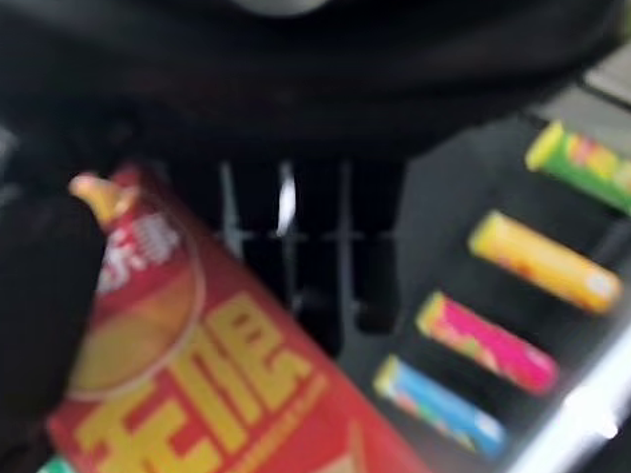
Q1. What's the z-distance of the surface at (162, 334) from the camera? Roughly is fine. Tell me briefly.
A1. 3in.

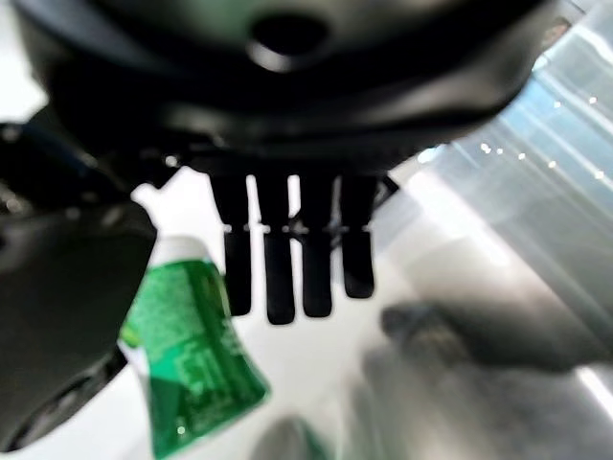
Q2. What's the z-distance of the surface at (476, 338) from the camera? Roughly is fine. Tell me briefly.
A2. 6in.

